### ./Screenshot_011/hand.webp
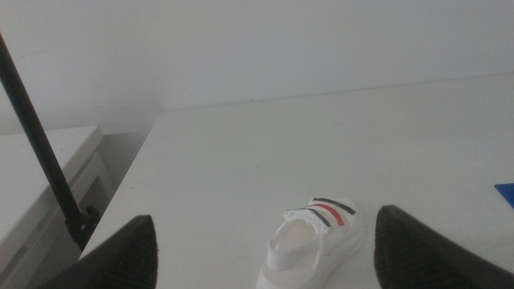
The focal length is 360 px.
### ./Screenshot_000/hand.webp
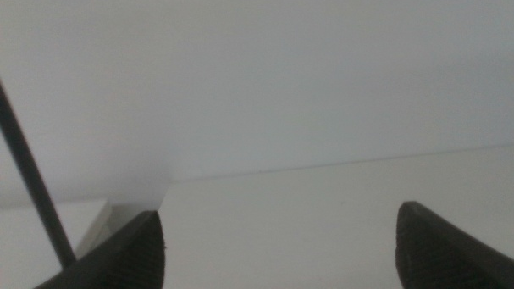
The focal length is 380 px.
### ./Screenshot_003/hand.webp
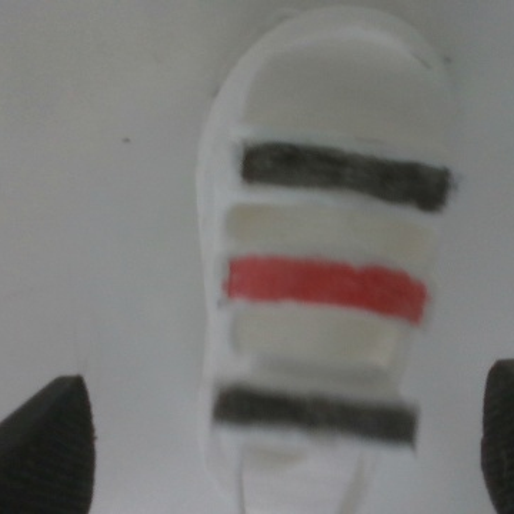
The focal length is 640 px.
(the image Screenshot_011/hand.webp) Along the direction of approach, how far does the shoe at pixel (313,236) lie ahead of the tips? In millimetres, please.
142 mm
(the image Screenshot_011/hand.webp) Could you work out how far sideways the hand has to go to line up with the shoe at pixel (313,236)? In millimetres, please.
41 mm to the right
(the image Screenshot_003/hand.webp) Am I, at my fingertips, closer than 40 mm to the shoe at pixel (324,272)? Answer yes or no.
Yes
